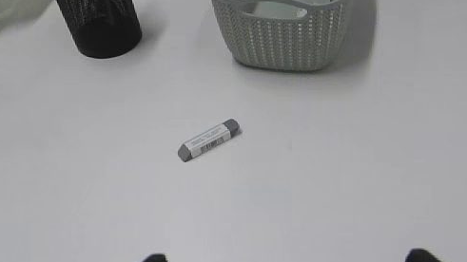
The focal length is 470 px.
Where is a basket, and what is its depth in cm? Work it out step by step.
Location: (280, 25)
Endpoints: (220, 25), (347, 25)
Span in pixels = 347 - 220 = 127 px
Physical span ≈ 13.3 cm
Depth = focal length · physical span / span in pixels = 470 · 13.3 / 127 = 49.2 cm
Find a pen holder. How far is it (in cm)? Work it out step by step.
Location: (98, 10)
Endpoints: (67, 23), (131, 2)
Span in pixels = √((131 - 67)² + (23 - 2)²) = 67 px
Physical span ≈ 7.2 cm
Depth = focal length · physical span / span in pixels = 470 · 7.2 / 67 = 50.5 cm
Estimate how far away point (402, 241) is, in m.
0.380
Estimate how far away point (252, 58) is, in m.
0.509
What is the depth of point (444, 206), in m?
0.401
